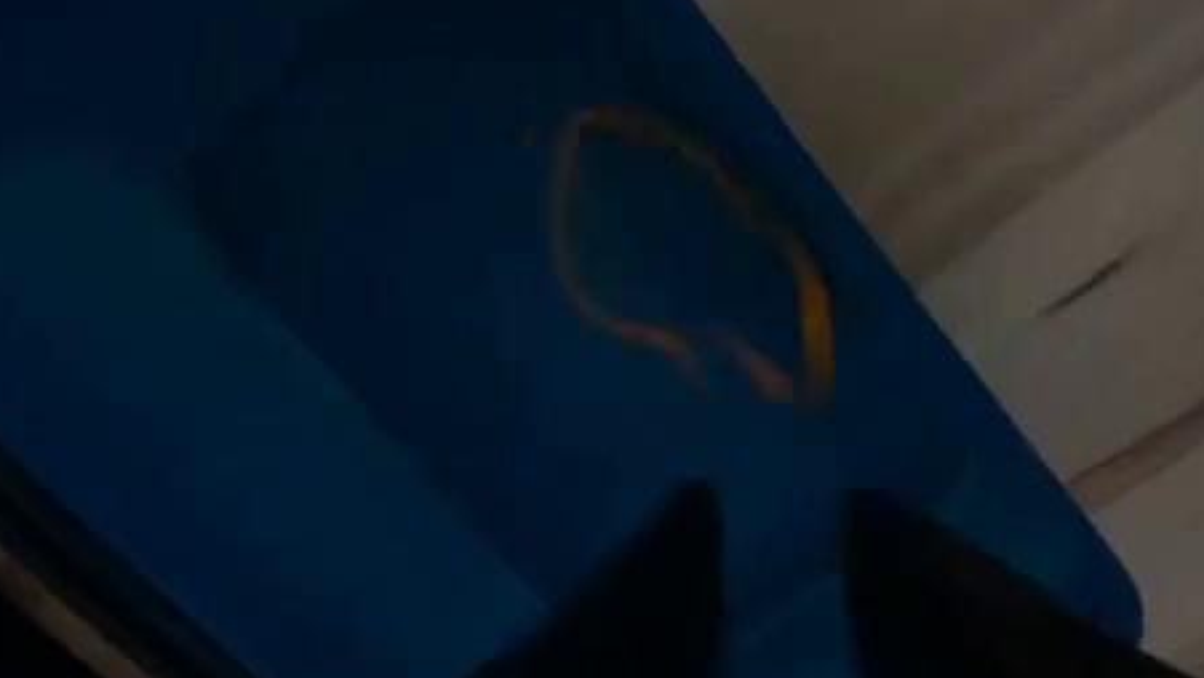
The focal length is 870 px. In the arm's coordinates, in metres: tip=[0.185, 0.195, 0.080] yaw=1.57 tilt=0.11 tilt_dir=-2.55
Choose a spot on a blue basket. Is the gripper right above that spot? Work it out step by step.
Blue basket: pixel (217, 118)
Going straight down, the gripper lands at: (785, 368)
Error right in the picture ≈ -0.120 m
Error up in the picture ≈ 0.055 m
Picture right, in the arm's axes = (cos(yaw), sin(yaw)) = (cos(1.57), sin(1.57)) = (0.001, 1.000)
Picture up, in the arm's axes = (-sin(yaw), cos(yaw)) = (-1.000, 0.001)
Move = error right × picture right + error up × picture up = -0.120 × (0.001, 1.000) + 0.055 × (-1.000, 0.001) = (-0.055, -0.120) m
Target = tip + move = (0.185, 0.195) + (-0.055, -0.120) = (0.130, 0.075) m
Length of the move = √((-0.055)² + (-0.120)²) = 0.132 m
Lined up (within 0.02 m)? 0.132 ≥ 0.02, so no
